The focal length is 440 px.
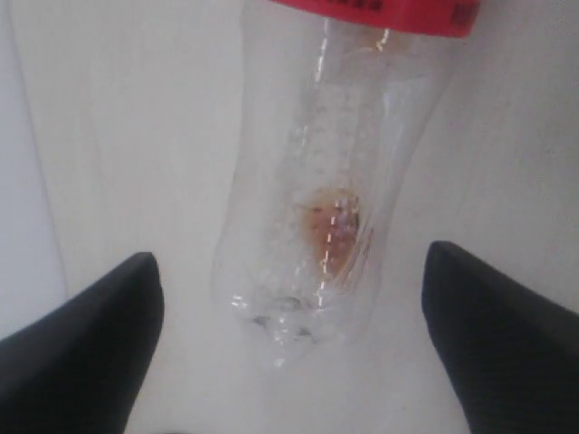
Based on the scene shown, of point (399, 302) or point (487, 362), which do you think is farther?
point (399, 302)

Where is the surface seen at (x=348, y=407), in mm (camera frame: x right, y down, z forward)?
(31, 108, 231)

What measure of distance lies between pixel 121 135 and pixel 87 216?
7.5 cm

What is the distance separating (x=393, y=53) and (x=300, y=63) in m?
0.038

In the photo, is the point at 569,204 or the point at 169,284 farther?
the point at 169,284

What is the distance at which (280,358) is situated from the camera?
245mm

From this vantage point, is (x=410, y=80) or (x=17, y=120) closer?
(x=410, y=80)

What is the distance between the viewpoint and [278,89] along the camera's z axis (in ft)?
0.622

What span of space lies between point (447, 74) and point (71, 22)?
0.197m

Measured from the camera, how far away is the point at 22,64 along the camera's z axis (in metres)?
0.273

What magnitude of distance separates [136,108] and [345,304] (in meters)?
0.147

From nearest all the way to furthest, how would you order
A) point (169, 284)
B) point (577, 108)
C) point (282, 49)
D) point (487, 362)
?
point (487, 362) < point (577, 108) < point (282, 49) < point (169, 284)

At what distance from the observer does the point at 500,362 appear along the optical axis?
0.086 metres

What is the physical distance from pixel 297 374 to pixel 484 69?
17.7cm

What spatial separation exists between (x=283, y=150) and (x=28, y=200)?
202mm

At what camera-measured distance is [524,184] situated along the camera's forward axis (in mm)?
154

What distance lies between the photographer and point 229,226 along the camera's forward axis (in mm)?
231

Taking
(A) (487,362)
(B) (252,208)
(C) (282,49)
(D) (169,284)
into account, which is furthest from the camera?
(D) (169,284)

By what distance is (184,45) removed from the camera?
207 mm

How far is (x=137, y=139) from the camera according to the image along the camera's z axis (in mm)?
244

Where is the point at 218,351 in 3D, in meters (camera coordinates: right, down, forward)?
(-0.042, 0.093, 0.271)

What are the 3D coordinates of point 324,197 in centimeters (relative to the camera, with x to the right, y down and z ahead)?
(1.6, 0.0, 19.6)

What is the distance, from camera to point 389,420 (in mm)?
220
